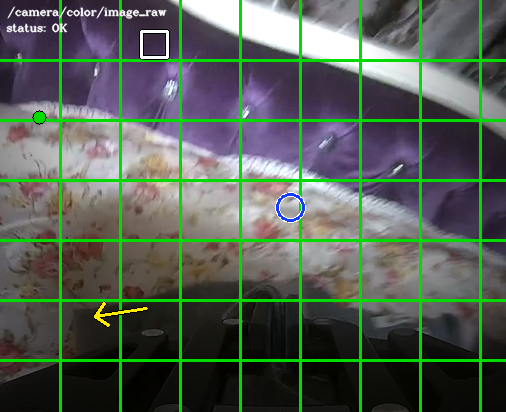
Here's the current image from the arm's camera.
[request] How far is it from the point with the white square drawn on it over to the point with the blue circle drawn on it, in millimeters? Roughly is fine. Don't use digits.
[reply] Two hundred twenty-two millimetres.
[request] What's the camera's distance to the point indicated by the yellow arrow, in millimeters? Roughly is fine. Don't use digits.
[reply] One hundred eighty-seven millimetres.
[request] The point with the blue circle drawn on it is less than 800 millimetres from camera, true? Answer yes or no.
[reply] Yes.
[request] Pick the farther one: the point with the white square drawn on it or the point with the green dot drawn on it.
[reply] The point with the white square drawn on it.
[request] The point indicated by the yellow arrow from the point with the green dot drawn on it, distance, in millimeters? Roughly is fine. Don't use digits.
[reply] Two hundred ten millimetres.
